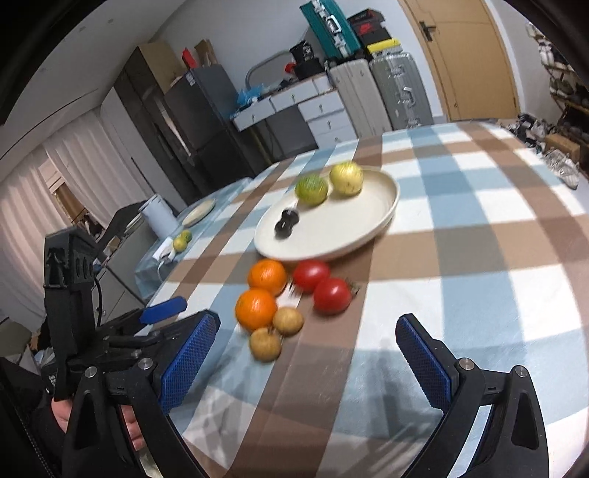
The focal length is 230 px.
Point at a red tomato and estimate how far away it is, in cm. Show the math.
Position in the image: (309, 273)
Edge pixels: (297, 285), (322, 261)
Apparent size = sqrt((322 - 297)^2 + (285 - 261)^2) = 35 px
Physical size: about 3.2 cm
Distance from the camera = focal length * physical size / apparent size = 230 * 3.2 / 35 = 21.0 cm
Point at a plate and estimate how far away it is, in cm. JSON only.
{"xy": [328, 231], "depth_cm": 27.5}
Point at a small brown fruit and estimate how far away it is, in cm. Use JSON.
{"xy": [264, 344], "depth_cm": 16.4}
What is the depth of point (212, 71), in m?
1.660
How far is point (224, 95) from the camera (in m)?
1.842
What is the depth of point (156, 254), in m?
0.786
